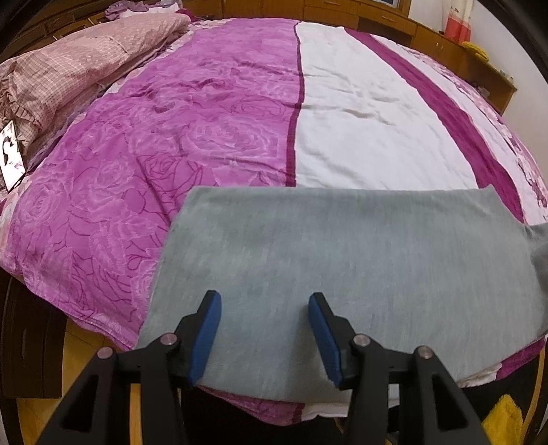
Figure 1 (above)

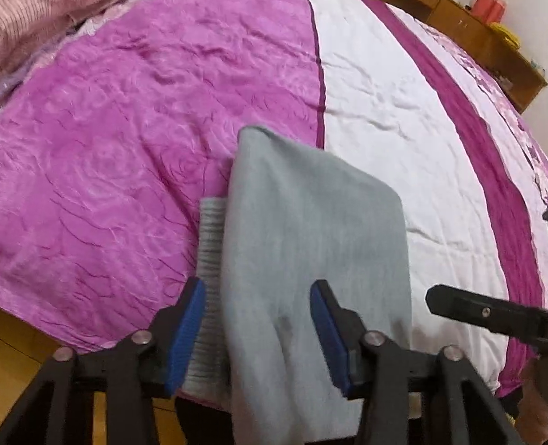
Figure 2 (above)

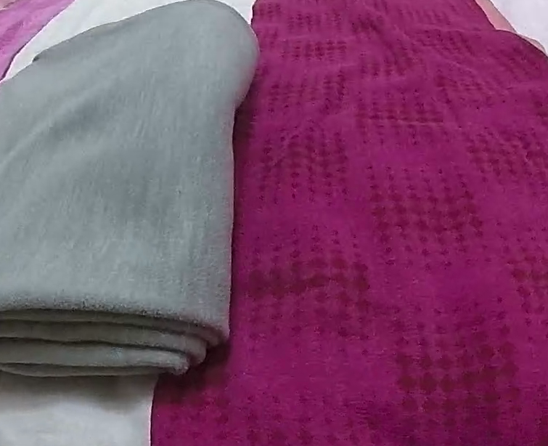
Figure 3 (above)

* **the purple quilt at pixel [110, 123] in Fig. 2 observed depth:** 8.5 inches
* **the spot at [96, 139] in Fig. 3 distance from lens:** 5.9 inches
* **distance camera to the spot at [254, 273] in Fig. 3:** 5.3 inches
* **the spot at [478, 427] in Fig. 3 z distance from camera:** 3.7 inches
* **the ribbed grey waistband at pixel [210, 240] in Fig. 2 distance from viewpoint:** 6.7 inches
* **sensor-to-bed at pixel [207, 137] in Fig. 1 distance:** 8.3 inches
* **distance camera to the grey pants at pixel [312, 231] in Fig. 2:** 6.4 inches
